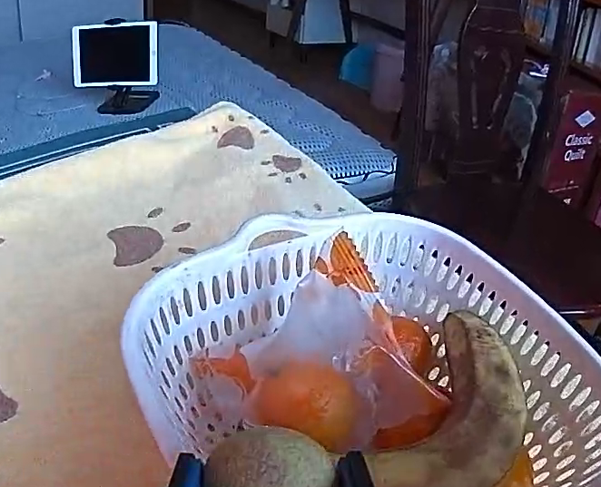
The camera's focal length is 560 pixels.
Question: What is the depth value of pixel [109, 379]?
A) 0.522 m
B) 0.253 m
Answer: B) 0.253 m

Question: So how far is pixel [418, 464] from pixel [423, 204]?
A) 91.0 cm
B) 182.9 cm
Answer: A) 91.0 cm

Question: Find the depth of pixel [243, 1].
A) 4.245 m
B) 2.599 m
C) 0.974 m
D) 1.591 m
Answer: A) 4.245 m

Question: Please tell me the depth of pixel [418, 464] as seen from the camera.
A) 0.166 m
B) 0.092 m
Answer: A) 0.166 m

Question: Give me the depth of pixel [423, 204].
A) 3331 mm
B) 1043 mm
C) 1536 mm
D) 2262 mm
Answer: B) 1043 mm

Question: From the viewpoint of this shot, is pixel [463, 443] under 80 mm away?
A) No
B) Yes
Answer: A) No

